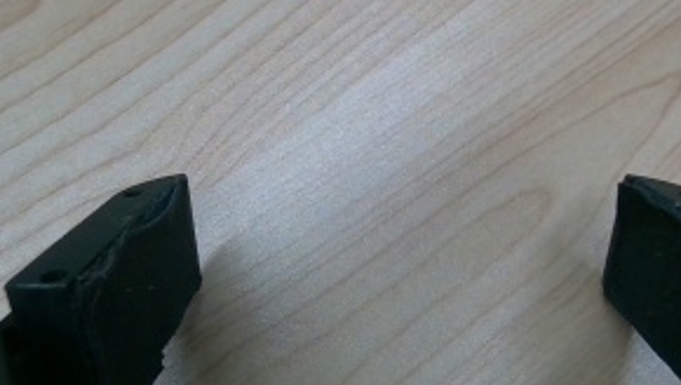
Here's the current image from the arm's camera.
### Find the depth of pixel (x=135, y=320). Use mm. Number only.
71

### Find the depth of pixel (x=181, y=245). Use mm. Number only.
86

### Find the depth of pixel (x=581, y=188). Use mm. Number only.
108

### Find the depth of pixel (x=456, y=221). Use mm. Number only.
106

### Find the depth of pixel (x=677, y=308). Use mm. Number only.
72

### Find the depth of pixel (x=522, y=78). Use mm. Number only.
121

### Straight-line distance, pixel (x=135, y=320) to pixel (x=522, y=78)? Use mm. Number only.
99

